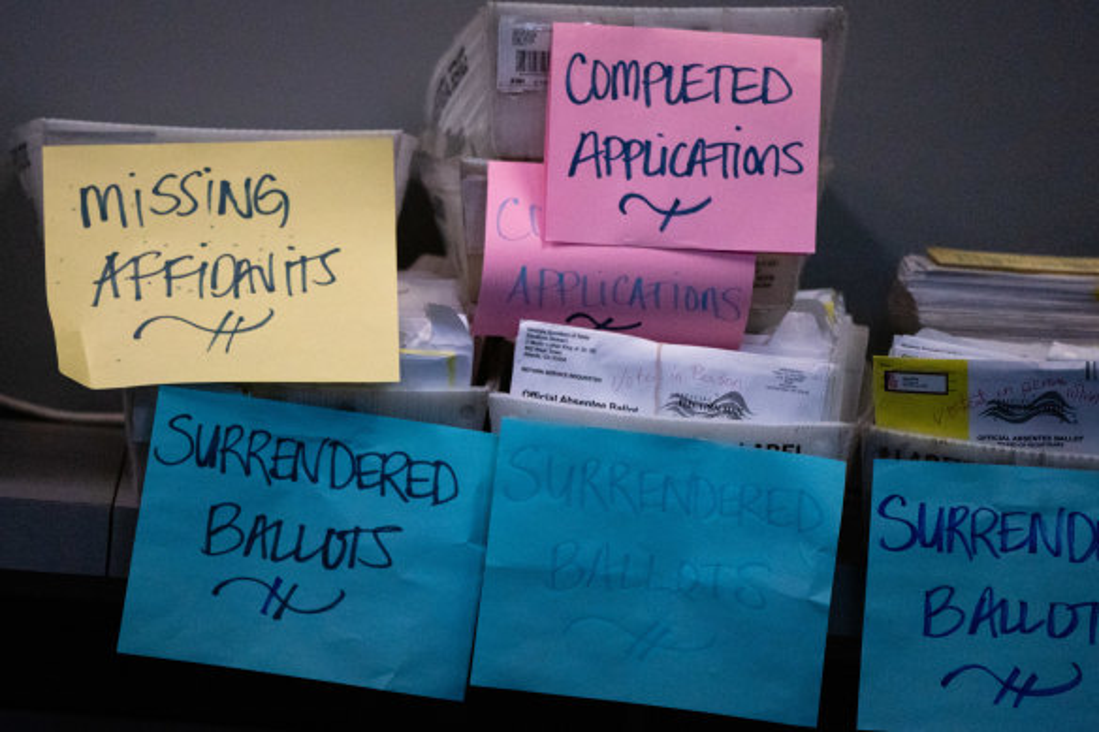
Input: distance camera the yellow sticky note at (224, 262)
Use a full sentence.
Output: Relative to the camera, the yellow sticky note at (224, 262) sits at a depth of 116.8 cm.
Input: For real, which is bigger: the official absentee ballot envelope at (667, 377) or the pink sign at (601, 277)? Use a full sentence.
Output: When the official absentee ballot envelope at (667, 377) is compared to the pink sign at (601, 277), the one with the greater longest dimension is the official absentee ballot envelope.
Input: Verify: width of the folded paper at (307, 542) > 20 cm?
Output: yes
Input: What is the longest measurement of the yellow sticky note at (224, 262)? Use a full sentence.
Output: Physically, the yellow sticky note at (224, 262) is about 27.1 cm in length.
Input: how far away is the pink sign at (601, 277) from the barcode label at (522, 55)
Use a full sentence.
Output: The straight-line distance between the barcode label at (522, 55) and the pink sign at (601, 277) is 18.5 cm.
